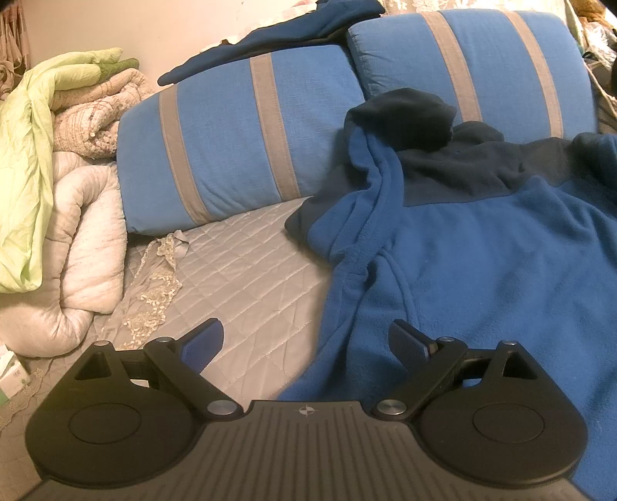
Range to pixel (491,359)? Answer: 3.1 inches.
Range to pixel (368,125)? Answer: 16.9 inches.
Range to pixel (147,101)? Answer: 19.7 inches.
